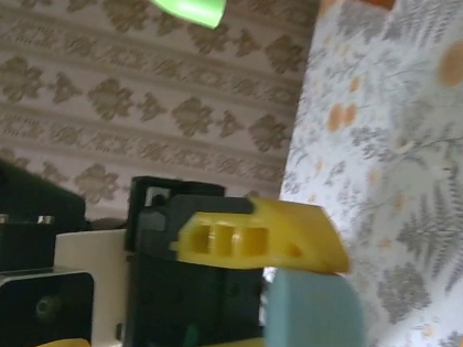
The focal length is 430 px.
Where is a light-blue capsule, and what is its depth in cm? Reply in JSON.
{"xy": [314, 337], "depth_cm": 12.1}
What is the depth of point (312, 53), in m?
0.683
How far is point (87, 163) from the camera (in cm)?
70.3
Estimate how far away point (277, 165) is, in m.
0.797
